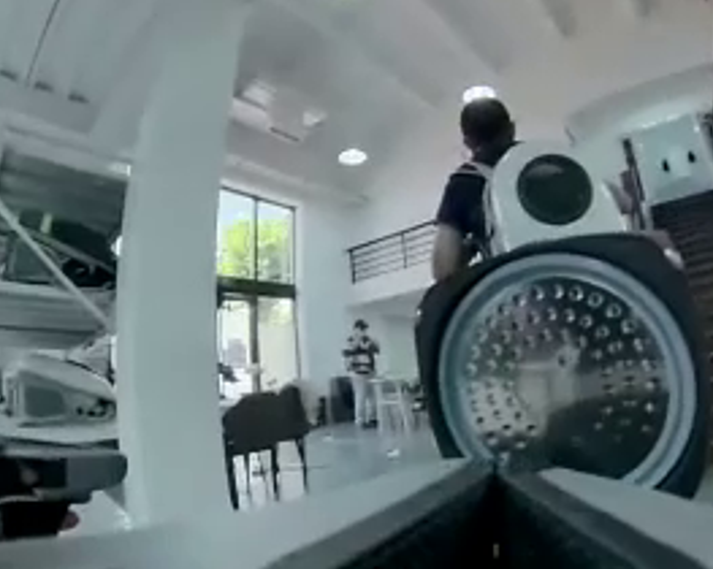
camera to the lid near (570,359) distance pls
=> ~30.5 cm
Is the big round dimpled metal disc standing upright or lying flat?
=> The dimpled metal disc is standing upright.
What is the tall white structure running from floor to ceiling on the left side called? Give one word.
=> Pillar
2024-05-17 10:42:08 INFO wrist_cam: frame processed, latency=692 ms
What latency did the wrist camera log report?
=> The log reported a latency of 692 ms.
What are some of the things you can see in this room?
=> People, a window, a pillar, chairs, a railing, ceiling lights
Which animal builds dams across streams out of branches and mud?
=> The beaver
